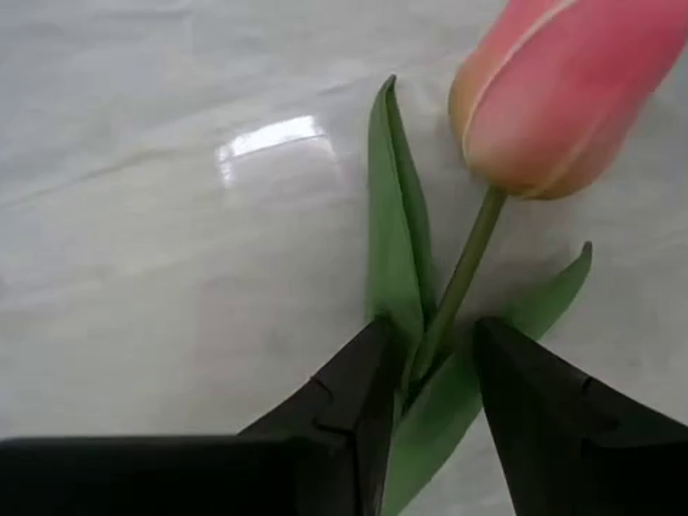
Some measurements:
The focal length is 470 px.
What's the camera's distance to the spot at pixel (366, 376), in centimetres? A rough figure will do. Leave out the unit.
7
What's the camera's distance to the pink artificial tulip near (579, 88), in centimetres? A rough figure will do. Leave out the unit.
8
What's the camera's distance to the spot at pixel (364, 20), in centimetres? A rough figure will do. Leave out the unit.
11
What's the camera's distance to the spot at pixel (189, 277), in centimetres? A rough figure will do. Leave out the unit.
12
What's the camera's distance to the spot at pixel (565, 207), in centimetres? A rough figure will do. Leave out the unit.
11
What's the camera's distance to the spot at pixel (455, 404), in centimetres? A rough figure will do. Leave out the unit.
11
